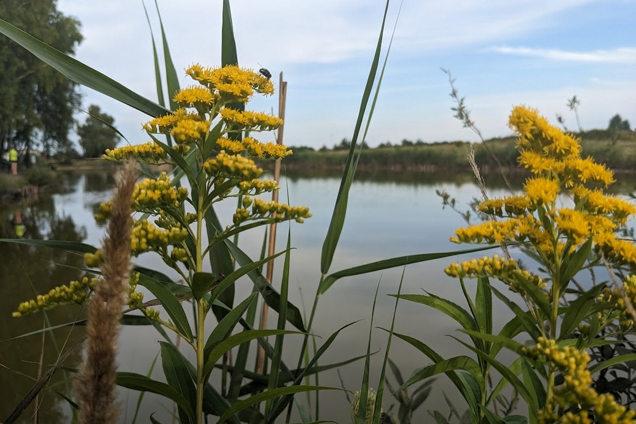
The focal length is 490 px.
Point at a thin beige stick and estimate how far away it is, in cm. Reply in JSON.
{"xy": [271, 227], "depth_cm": 78.6}
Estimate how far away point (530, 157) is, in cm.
47.0
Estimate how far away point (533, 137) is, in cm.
47.2
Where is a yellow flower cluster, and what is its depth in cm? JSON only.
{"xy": [496, 271], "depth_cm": 44.4}
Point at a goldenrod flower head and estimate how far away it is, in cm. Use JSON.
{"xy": [58, 297], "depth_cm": 47.5}
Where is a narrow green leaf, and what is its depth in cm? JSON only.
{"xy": [279, 326], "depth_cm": 54.9}
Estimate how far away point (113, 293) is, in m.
0.282
